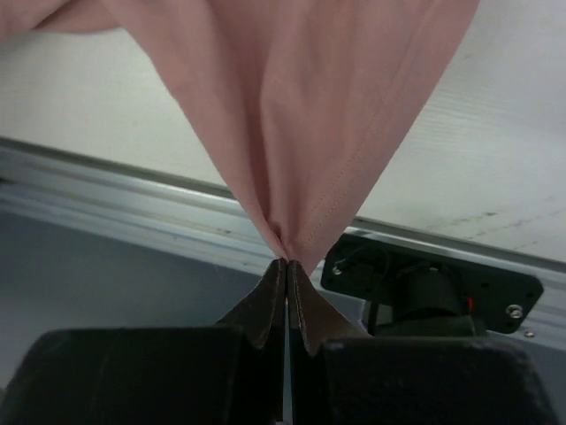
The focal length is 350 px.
Prompt: From where the camera sits, does the point at <291, 264> lie nearer than the point at <71, 190>? (Y/N)
Response: Y

Prompt: Depth estimate for the point at <37, 194>, please.
Response: about 16.1 inches

Prompt: Which is the more faraway one, the point at <490, 317> or the point at <480, 68>?
Response: the point at <490, 317>

Prompt: What's the distance from my viewpoint to the point at <154, 260>?
Response: about 16.8 inches

